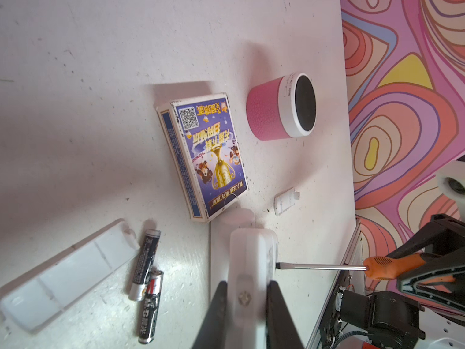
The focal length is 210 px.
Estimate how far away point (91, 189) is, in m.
0.12
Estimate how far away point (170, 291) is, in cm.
16.1
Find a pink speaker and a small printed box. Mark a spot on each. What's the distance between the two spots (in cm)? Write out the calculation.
Pink speaker: pixel (280, 107), depth: about 20.2 cm
Small printed box: pixel (197, 125), depth: about 15.6 cm
Offset across the image: about 7.7 cm
Depth offset = 20.2 - 15.6 = 4.6 cm
Total distance = sqrt(offset across the image^2 + depth offset^2) = sqrt(7.7^2 + 4.6^2) = 9.0 cm
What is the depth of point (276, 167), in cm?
28.1
